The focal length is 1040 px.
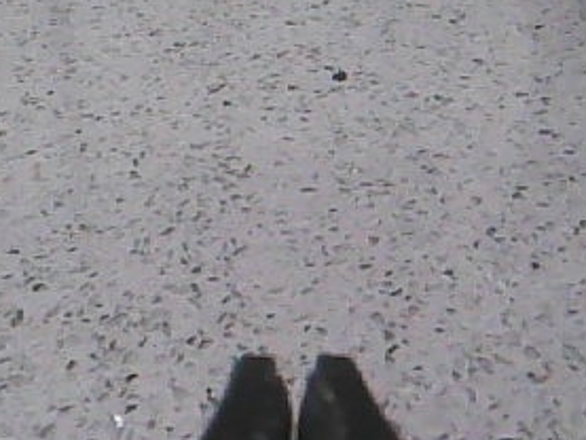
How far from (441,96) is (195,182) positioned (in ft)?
0.22

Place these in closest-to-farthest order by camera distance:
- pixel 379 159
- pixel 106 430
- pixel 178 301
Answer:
pixel 106 430, pixel 178 301, pixel 379 159

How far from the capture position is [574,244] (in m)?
0.21

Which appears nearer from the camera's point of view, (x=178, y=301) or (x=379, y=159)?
(x=178, y=301)

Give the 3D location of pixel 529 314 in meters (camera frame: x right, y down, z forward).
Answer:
(0.044, 0.017, 0.195)

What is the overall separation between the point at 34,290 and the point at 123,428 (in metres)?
0.04

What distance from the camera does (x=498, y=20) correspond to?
0.28 meters

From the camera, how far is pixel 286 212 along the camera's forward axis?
220 mm

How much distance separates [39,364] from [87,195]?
5.0cm

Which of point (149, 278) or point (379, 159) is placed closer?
point (149, 278)

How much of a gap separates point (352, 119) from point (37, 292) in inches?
3.38

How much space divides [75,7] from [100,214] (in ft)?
0.33

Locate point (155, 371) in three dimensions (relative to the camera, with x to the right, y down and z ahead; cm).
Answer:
(-2.4, 2.7, 18.7)

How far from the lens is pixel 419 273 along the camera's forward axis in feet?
0.67

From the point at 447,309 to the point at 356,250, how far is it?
2.4cm

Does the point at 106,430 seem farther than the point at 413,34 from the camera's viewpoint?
No

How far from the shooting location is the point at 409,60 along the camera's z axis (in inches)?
10.57

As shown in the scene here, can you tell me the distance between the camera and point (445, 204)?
0.22 m

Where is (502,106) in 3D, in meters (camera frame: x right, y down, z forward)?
(0.051, -0.027, 0.250)

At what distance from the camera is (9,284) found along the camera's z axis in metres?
0.21

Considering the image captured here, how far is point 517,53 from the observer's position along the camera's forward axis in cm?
27.0

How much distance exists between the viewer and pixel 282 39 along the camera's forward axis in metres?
0.28

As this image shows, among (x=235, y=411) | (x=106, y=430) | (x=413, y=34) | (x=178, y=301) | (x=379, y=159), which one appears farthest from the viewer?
(x=413, y=34)
